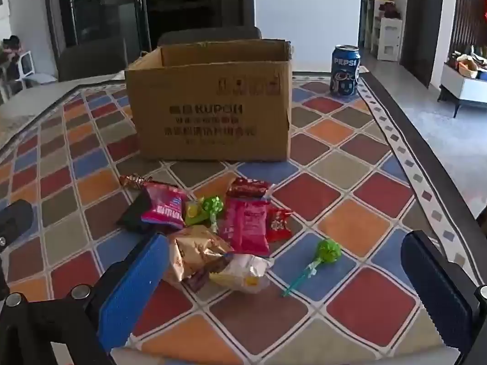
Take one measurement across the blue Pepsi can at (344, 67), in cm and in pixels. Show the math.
Physical span ≈ 11.5 cm
Opposite edges: (343, 96), (346, 44)
Span in the image = √((346 − 343)² + (96 − 44)²) = 52 px
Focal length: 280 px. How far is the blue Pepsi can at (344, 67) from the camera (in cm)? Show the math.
Depth = focal length × physical span / span in the image = 280 × 11.5 / 52 = 61.9 cm
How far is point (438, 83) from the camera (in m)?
2.463
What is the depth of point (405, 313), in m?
0.208
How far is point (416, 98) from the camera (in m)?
2.497
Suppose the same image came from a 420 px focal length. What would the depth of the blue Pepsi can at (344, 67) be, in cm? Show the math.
Depth = focal length × physical span / span in the image = 420 × 11.5 / 52 = 92.9 cm
